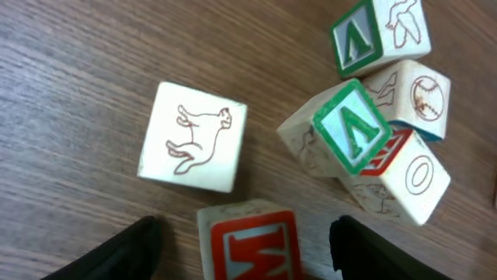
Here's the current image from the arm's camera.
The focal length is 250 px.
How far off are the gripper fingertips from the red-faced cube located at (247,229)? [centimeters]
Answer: 1.4 cm
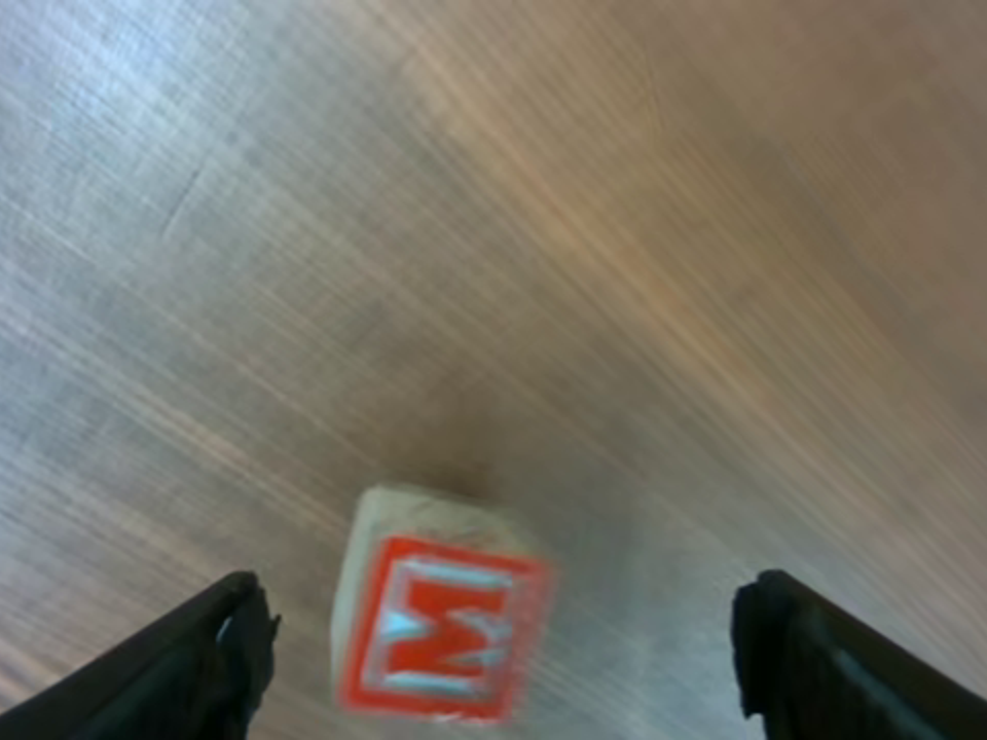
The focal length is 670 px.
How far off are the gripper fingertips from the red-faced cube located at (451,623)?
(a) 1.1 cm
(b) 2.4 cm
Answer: (b) 2.4 cm
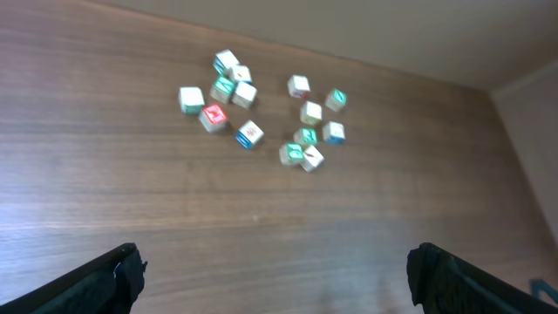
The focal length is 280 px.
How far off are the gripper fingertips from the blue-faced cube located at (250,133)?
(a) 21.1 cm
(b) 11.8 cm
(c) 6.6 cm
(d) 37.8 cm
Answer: (d) 37.8 cm
